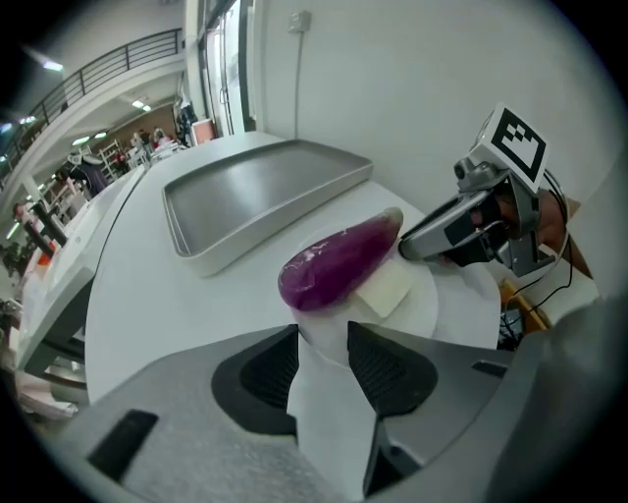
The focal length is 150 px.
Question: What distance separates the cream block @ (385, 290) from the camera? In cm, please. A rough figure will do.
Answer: about 13 cm

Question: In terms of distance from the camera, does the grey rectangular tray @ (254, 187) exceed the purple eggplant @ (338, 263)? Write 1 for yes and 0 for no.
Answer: 1

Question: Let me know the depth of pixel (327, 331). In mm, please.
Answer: about 124 mm

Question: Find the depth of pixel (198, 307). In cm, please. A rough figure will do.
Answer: about 12 cm

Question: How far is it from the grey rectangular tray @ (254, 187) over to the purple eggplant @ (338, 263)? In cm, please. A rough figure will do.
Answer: about 20 cm

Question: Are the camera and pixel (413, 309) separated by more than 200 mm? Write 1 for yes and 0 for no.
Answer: 0

